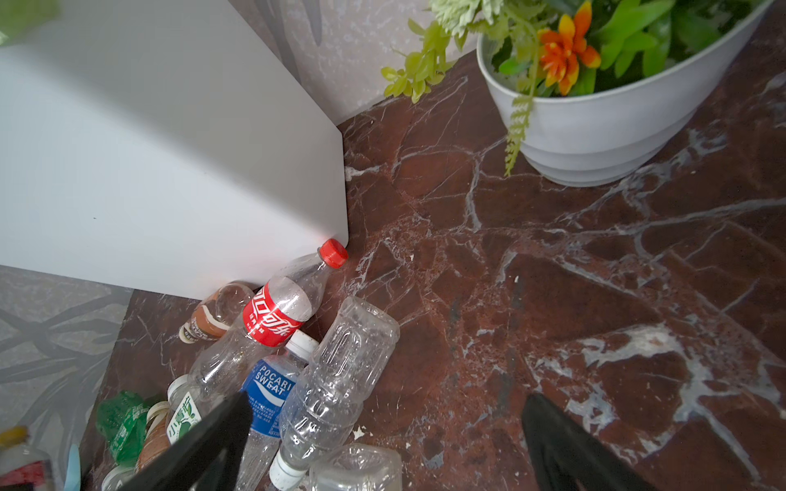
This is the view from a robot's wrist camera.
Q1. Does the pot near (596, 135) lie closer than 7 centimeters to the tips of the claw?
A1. no

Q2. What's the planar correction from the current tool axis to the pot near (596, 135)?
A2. To line the gripper up with the pot near (596, 135) in its own frame, it should move 12 centimeters to the right and 7 centimeters up.

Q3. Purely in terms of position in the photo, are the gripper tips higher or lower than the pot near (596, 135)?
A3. The gripper tips are lower in the photo.

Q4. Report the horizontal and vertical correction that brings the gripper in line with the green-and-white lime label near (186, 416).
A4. 24 centimeters to the left and 24 centimeters down should do it.

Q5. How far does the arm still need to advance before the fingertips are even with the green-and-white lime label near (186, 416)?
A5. 16 centimeters along the approach axis.

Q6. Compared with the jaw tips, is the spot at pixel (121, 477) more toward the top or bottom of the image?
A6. The spot at pixel (121, 477) is closer to the bottom edge than the jaw tips.

